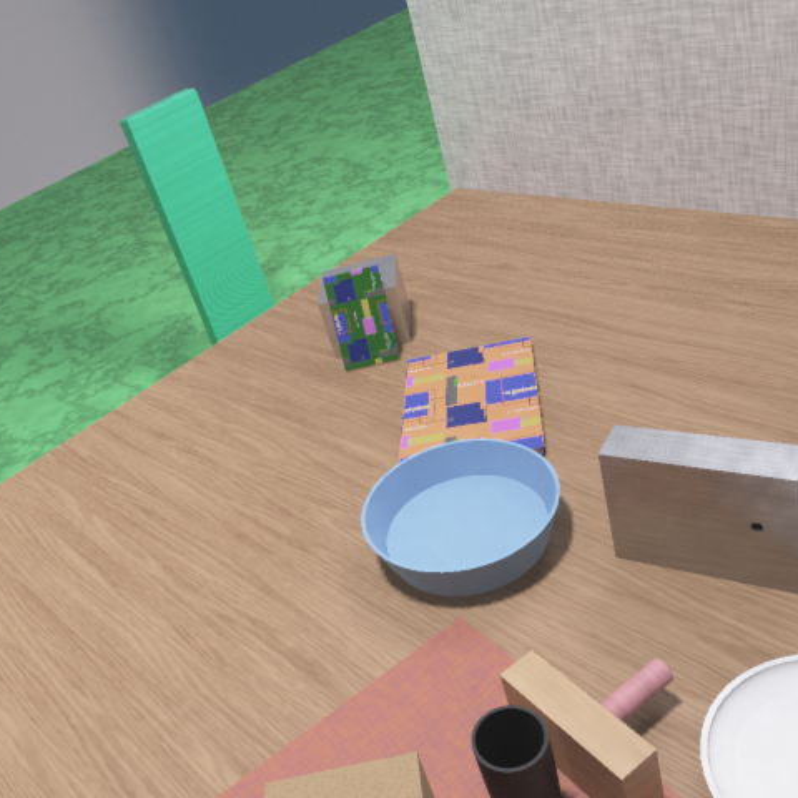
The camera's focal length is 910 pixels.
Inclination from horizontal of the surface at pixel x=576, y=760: 90°
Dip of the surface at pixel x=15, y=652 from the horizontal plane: 0°
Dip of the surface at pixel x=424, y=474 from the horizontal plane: 70°
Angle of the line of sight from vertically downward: 58°
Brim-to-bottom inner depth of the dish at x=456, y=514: 2.7 cm
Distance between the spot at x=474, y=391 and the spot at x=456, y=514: 16.1 cm
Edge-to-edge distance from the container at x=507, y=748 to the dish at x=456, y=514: 13.5 cm
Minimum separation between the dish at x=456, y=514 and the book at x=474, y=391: 1.7 cm
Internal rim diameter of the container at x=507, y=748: 3.4 cm
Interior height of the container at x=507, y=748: 6.3 cm
